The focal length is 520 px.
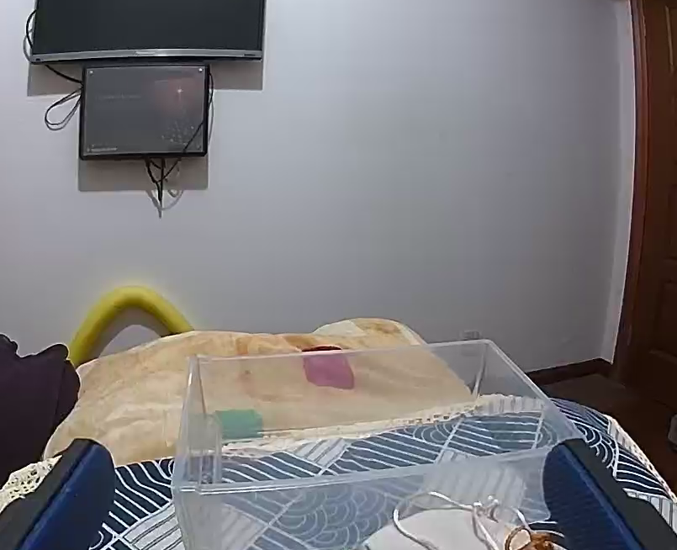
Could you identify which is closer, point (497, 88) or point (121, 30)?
point (121, 30)

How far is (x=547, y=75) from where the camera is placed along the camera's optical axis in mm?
1936

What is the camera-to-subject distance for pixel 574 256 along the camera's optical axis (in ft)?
7.091

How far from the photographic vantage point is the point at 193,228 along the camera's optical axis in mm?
1584

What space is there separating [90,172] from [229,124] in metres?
0.460

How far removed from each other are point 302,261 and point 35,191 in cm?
90.7

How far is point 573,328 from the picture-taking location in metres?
2.253

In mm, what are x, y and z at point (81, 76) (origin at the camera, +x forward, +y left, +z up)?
(1366, 784, 617)

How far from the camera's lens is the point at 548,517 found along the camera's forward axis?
313 mm

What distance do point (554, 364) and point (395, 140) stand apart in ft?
4.272

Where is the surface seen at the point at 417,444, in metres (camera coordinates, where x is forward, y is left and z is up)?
(0.403, -0.065, -0.138)

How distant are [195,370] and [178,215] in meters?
1.277

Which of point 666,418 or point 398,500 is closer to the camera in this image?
point 398,500

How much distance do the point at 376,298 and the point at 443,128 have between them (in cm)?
67.2

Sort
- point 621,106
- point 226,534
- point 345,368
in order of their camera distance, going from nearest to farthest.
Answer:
point 226,534
point 345,368
point 621,106

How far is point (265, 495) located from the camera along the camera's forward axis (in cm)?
25.6

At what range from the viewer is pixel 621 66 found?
2071mm

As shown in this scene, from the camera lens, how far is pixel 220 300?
5.447ft

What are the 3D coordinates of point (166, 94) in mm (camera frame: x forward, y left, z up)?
(1407, 504, 538)

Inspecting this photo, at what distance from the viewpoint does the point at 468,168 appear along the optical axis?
74.06 inches

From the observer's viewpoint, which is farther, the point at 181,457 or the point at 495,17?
the point at 495,17

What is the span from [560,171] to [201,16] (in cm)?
154.3

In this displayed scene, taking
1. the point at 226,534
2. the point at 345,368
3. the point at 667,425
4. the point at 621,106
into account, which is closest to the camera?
the point at 226,534
